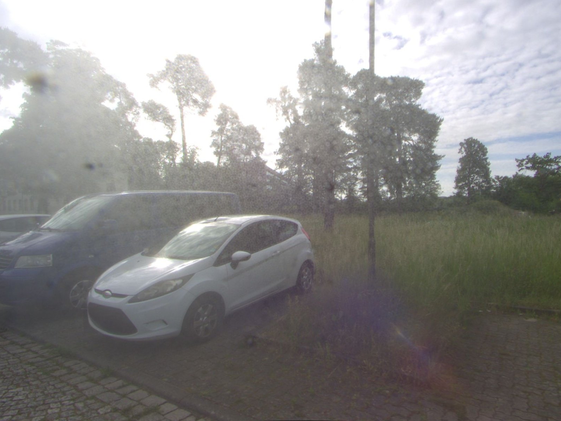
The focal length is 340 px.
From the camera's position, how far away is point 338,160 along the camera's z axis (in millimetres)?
62349

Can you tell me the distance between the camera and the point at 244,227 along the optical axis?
514 cm

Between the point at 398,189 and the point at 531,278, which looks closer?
the point at 531,278

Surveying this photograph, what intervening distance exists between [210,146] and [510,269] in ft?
217

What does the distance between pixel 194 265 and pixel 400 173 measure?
45.1m

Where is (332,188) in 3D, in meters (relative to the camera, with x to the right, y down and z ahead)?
(2.64, -1.05, 17.24)

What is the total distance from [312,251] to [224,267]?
2.40 meters

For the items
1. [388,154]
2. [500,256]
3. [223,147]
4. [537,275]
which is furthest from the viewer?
[223,147]

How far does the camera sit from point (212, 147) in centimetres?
6868

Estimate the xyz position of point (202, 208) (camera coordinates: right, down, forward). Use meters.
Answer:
(-1.67, -0.04, 7.48)

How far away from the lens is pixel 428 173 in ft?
142

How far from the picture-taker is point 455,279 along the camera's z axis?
5367 mm

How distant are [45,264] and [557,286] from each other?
7876 millimetres

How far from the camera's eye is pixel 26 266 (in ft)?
17.2

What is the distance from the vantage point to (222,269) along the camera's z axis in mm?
4530

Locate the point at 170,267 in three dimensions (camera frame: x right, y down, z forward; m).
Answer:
(-1.34, 0.67, 4.31)

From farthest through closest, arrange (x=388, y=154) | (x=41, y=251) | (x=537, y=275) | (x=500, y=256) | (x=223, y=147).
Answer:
(x=223, y=147)
(x=388, y=154)
(x=500, y=256)
(x=537, y=275)
(x=41, y=251)

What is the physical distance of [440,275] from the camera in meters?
4.43

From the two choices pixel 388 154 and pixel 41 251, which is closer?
pixel 41 251

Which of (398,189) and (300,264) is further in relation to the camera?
(398,189)

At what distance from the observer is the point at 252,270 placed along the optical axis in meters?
4.97

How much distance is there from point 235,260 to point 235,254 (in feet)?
0.23

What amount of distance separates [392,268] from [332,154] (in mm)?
13221
